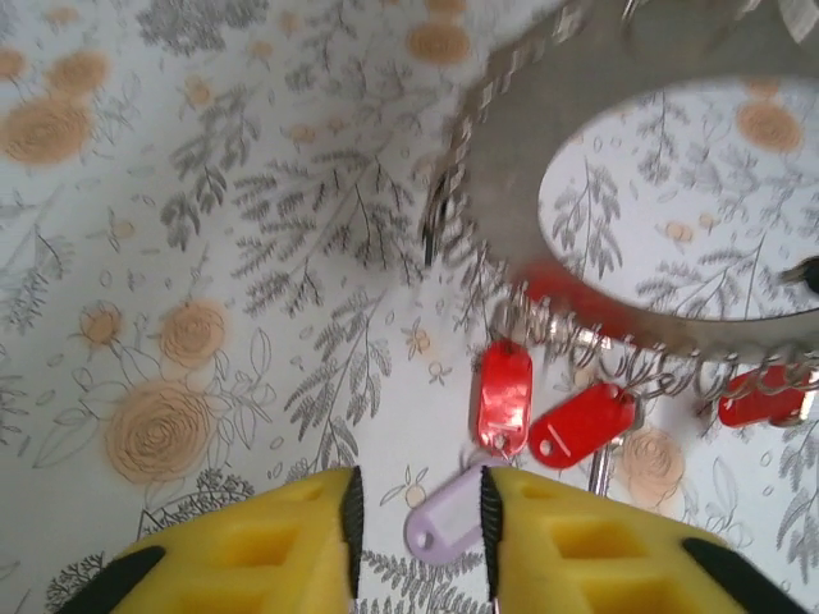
### If I poke the left side of the red tag near x=581, y=425, as seen in the image, does it move closer to the purple-tagged key near x=442, y=530?
Options: yes | no
no

### Which way would a fan aimed from the red tag near x=581, y=425 at the purple-tagged key near x=442, y=530 push the air, right or left as seen by the camera?
Options: right | left
left

